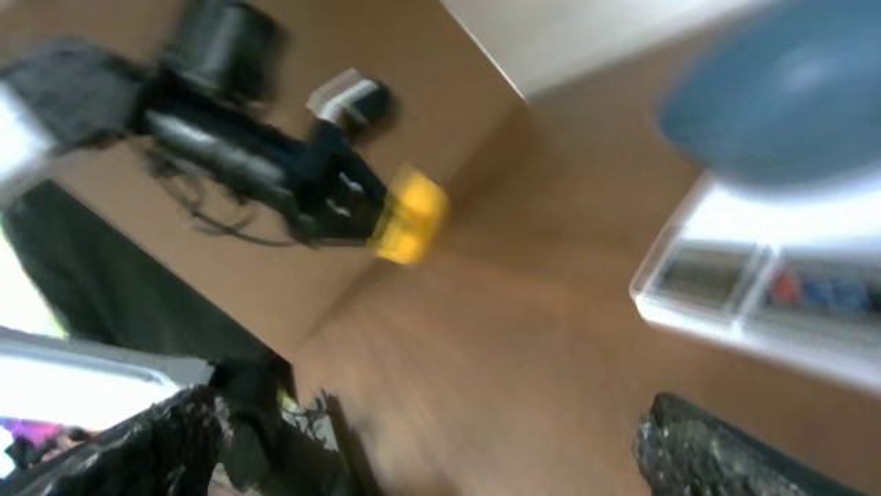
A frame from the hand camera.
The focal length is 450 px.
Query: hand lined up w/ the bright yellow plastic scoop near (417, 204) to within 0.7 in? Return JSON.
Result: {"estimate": false}
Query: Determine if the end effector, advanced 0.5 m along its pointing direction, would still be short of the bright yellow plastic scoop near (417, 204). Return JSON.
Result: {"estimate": false}
